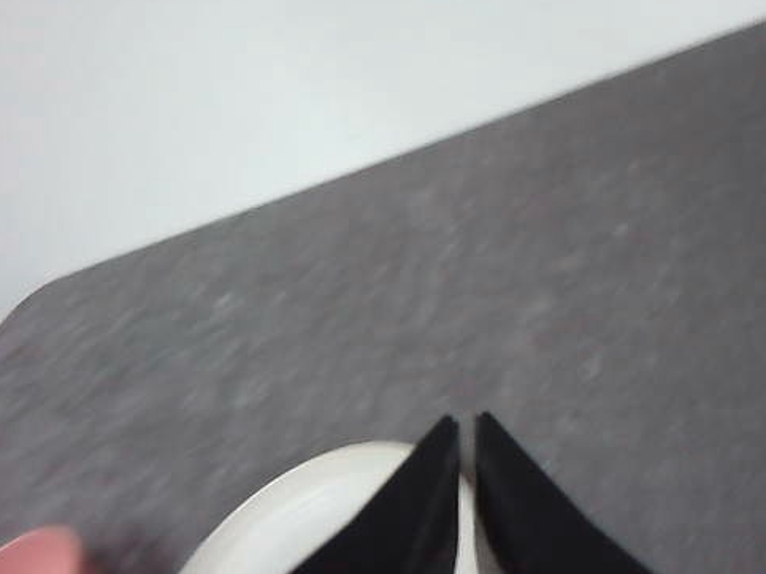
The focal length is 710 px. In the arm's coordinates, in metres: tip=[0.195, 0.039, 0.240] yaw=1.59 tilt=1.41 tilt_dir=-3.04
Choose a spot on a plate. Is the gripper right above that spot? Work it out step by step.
Plate: at (283, 524)
Going straight down, the gripper lands: below the picture
Offset right in the picture ≈ -0.217 m
Offset up in the picture ≈ 0.195 m
Picture right, in the arm's axes = (cos(yaw), sin(yaw)) = (cos(1.59), sin(1.59)) = (-0.019, 1.000)
Picture up, in the arm's axes = (-sin(yaw), cos(yaw)) = (-1.000, -0.019)
Move = offset right * picture right + offset up * picture up = -0.217 * (-0.019, 1.000) + 0.195 * (-1.000, -0.019) = (-0.191, -0.221) m
Target = tip + move = (0.195, 0.039) + (-0.191, -0.221) = (0.004, -0.182) m
Length of the move = sqrt((-0.191)^2 + (-0.221)^2) = 0.292 m
Lined up (within 0.02 m)? 0.292 >= 0.02, so no
